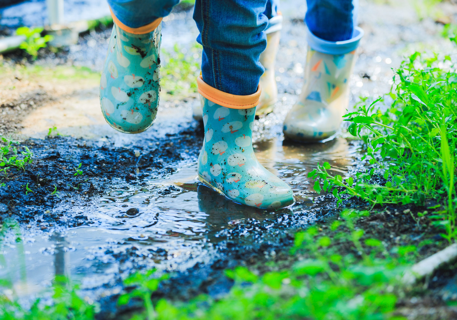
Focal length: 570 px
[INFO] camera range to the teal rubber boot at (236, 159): 86.3 centimetres
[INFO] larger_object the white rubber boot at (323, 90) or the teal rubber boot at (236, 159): the white rubber boot
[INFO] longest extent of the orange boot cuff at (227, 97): 8.9 centimetres
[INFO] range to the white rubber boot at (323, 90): 106.5 centimetres
